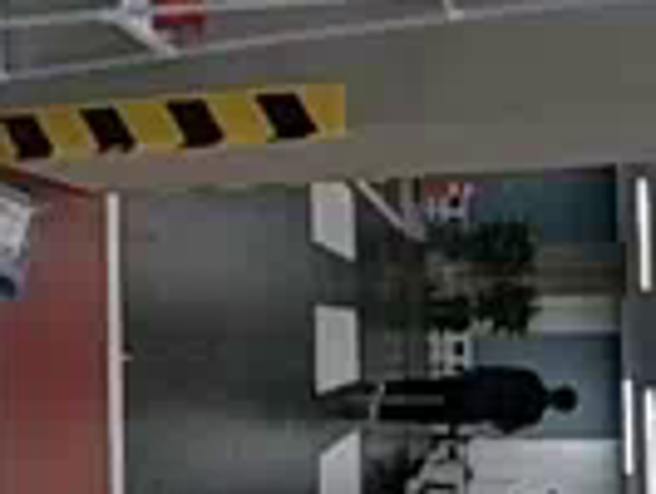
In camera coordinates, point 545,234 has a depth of 10.34 m.
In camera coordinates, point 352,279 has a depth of 8.49 m.
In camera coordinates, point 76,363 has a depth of 2.81 m.
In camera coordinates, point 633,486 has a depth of 9.03 m.
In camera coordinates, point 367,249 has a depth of 9.49 m.
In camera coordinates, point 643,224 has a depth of 9.49 m.
